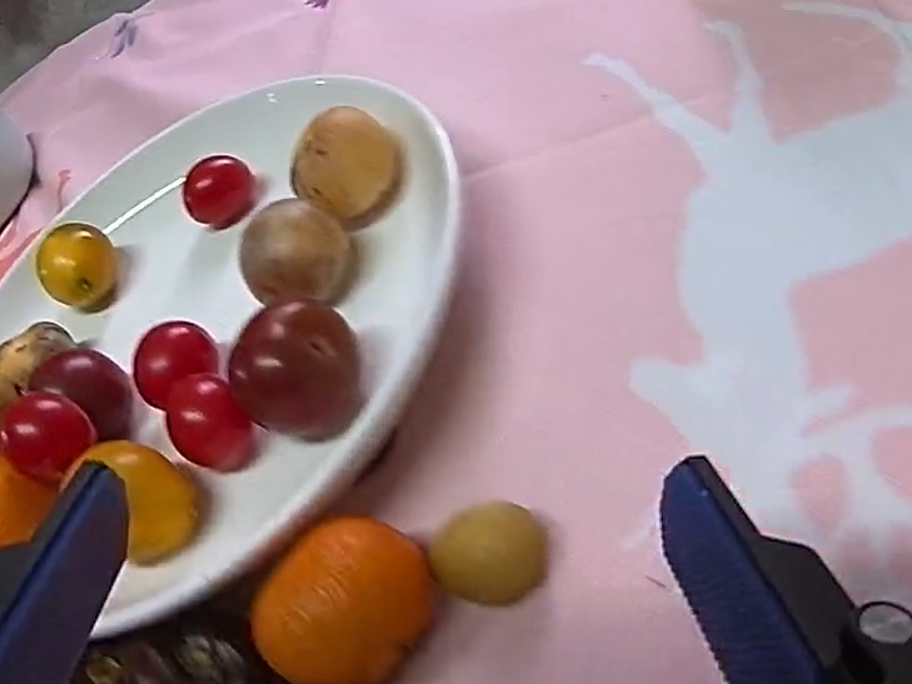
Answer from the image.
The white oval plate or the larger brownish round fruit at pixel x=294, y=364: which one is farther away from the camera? The white oval plate
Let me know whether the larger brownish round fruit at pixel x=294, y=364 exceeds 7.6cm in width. No
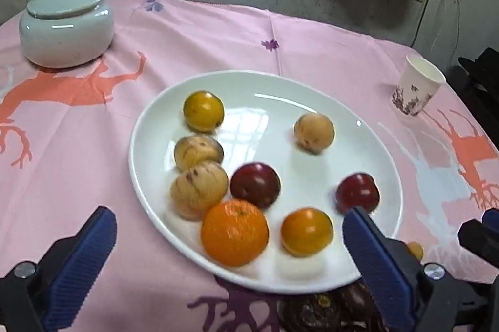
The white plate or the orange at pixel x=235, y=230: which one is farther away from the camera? The white plate
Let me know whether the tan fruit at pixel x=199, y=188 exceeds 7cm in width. No
